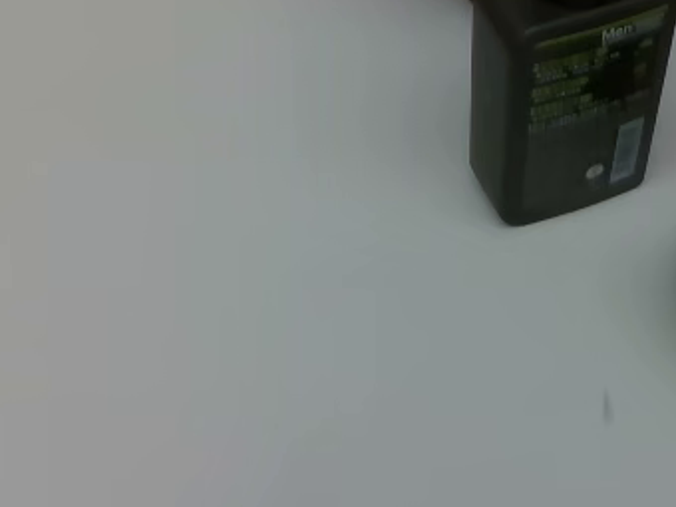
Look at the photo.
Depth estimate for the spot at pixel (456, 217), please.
40.4 centimeters.

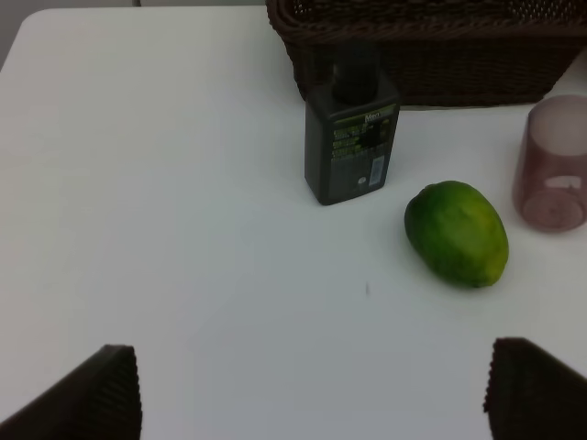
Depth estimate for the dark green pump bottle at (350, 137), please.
34.7 centimeters.

